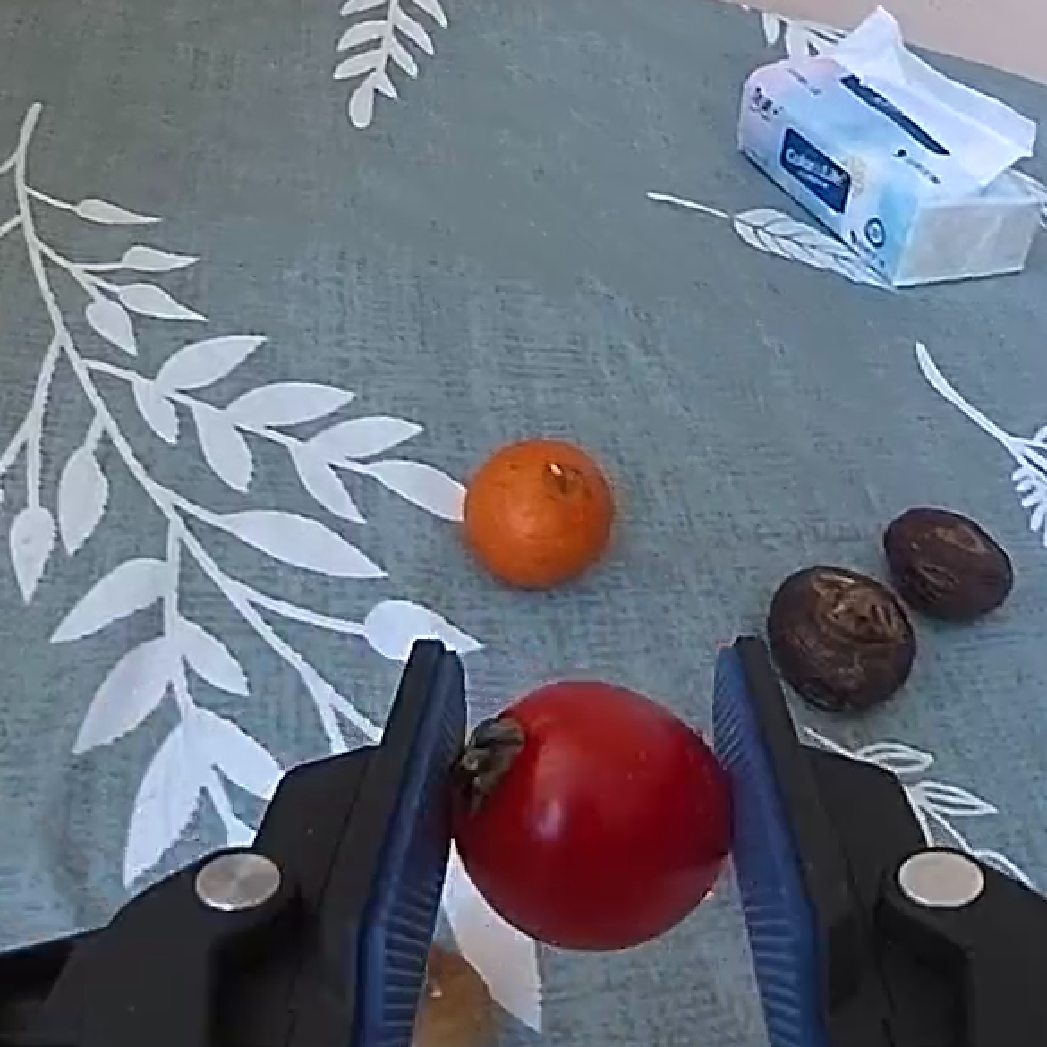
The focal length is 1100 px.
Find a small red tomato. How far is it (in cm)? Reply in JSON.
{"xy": [595, 804], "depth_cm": 10.0}
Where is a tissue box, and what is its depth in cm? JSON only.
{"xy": [843, 149], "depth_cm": 46.4}
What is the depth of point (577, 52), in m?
0.55
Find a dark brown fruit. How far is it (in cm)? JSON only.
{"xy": [843, 643], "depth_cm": 27.4}
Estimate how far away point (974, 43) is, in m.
1.30
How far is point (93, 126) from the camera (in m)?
0.42
